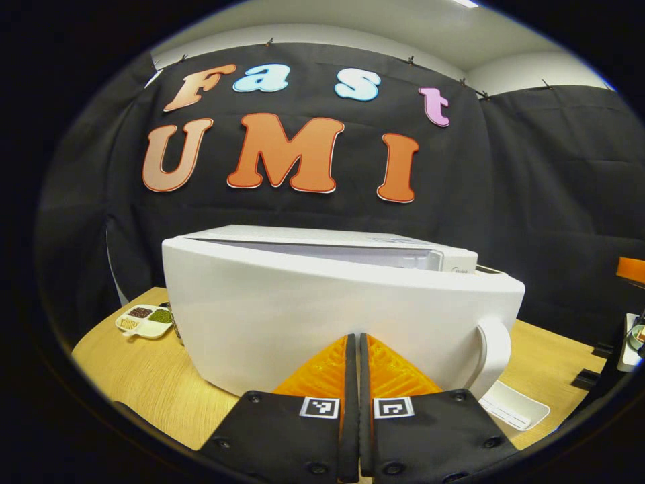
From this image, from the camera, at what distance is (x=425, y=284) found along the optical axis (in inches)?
5.12

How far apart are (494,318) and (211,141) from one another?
0.877 m

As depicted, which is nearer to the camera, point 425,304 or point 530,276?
point 425,304

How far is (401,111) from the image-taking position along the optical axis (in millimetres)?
705

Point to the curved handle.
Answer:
(494, 352)

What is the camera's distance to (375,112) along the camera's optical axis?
2.261 ft

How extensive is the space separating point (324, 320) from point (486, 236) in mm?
1017

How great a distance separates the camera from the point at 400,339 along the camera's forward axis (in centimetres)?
13.7

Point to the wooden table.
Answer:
(146,376)

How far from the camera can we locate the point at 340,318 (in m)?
0.143

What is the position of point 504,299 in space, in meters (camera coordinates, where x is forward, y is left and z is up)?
(0.118, -0.140, -0.052)

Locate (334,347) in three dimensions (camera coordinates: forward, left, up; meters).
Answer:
(0.124, -0.006, -0.077)

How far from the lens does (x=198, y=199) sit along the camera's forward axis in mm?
650

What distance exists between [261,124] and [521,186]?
1069mm

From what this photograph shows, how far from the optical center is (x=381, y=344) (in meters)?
0.122

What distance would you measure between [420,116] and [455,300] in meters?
0.958

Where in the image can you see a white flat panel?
(516, 405)

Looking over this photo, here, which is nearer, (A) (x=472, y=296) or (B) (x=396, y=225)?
(A) (x=472, y=296)

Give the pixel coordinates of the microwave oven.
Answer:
(328, 243)

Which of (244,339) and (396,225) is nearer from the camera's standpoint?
(244,339)

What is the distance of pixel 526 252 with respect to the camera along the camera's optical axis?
57.0 centimetres
